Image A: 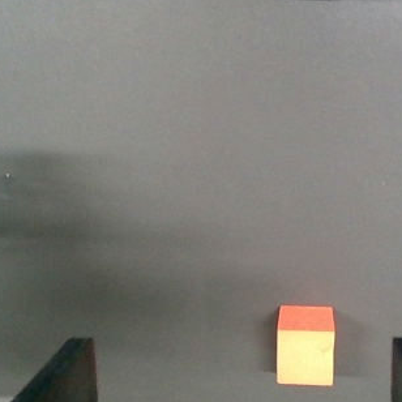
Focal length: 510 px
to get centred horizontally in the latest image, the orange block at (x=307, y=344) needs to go left.
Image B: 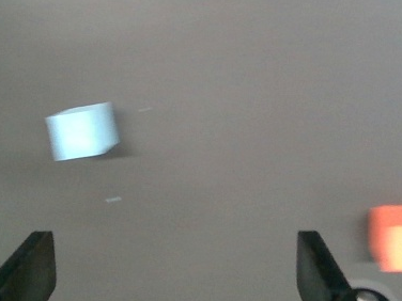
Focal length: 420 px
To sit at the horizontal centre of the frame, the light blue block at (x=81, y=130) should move right.
